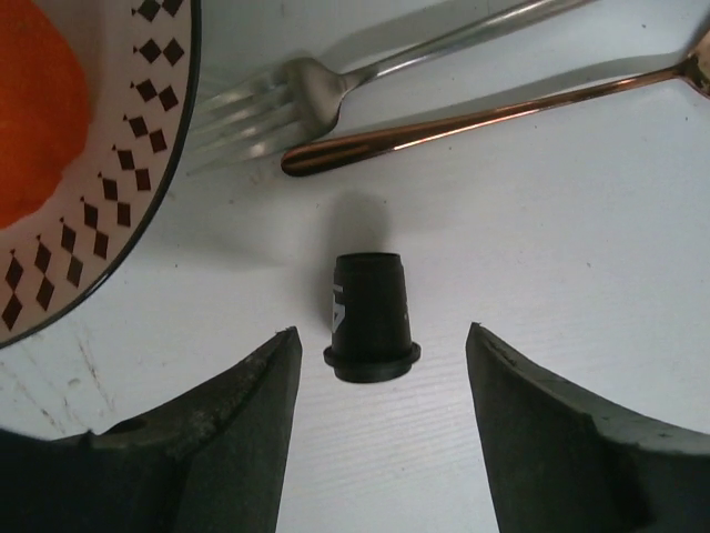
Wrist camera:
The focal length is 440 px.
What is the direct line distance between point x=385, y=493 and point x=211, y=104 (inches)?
7
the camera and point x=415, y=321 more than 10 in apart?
No
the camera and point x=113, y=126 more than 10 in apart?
No
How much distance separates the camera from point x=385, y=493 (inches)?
8
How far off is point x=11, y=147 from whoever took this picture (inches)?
4
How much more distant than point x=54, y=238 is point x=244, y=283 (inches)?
1
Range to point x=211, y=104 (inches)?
5
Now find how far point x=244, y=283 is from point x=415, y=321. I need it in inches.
3
